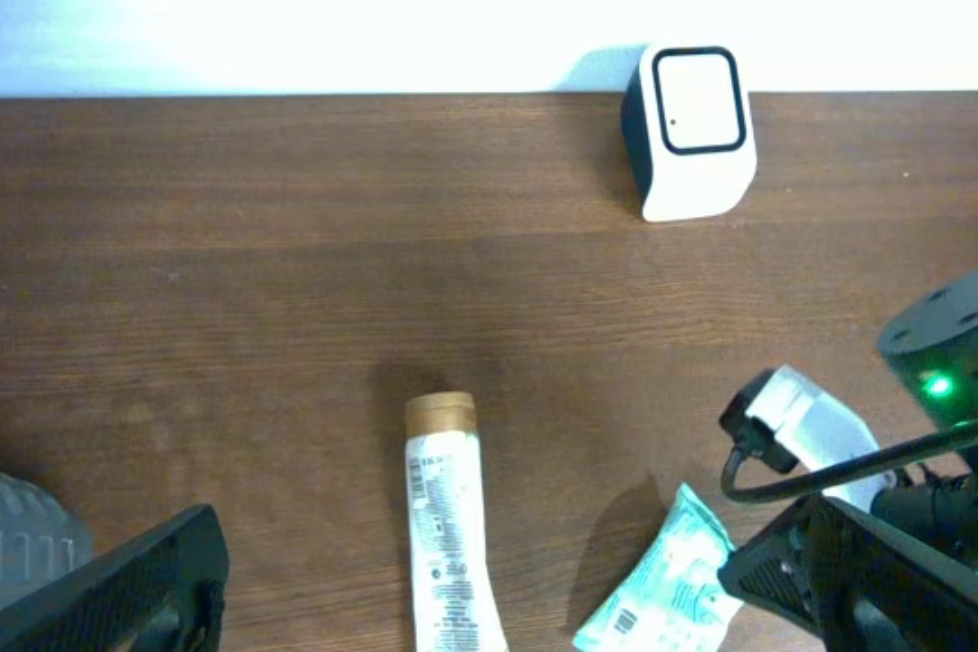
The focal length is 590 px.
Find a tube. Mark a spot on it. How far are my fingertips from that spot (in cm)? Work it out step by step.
Where the fingertips would meet: at (515, 535), depth ~ 9.5 cm
Tube: at (455, 609), depth ~ 34.9 cm
Forward = object depth - fingertip depth = 34.9 - 9.5 = 25.4 cm
Right of the fingertips ~ -3.8 cm
Down from the fingertips ~ 13.4 cm
Distance = sqrt(forward**2 + right**2 + down**2) = sqrt(25.4**2 + (-3.8)**2 + 13.4**2) = 29.0 cm
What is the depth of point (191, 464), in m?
0.394
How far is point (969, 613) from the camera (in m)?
0.063
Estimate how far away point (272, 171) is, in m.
0.479
